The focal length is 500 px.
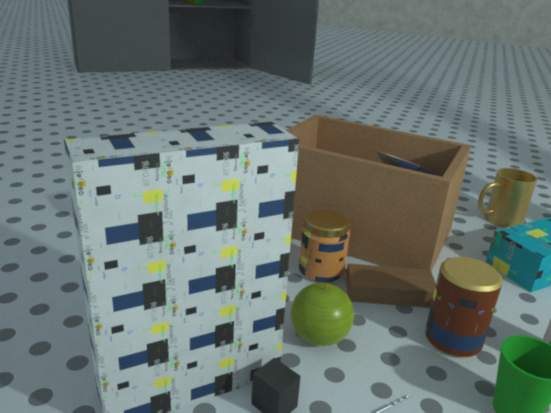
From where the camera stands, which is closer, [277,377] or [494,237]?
[277,377]

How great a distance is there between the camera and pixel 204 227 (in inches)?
18.01

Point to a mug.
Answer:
[508, 197]

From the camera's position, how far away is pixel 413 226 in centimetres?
77.1

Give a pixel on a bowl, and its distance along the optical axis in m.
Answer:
(397, 162), 0.837 m

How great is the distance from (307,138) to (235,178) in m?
0.529

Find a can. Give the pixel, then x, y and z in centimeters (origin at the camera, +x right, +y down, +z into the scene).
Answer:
[463, 306], at (22.6, 12.1, 60.3)

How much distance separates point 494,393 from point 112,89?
62.04 inches

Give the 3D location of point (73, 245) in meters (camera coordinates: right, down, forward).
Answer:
(-0.333, 0.064, 0.825)

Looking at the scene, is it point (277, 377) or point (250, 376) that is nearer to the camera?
point (277, 377)

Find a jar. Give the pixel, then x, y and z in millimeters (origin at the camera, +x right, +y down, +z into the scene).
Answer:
[324, 246], at (71, 58, 736)

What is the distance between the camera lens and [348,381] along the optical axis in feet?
1.938

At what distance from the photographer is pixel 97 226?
410 mm

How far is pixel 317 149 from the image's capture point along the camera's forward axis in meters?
0.810

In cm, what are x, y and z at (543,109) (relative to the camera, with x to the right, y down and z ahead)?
(100.1, -36.2, 187.4)

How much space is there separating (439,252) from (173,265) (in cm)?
54.4

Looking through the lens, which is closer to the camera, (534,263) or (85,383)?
(85,383)

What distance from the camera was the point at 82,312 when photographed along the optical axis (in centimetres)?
67.5

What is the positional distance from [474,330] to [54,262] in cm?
61.2

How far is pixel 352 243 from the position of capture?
83.3 centimetres

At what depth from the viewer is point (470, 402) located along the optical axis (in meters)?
0.573
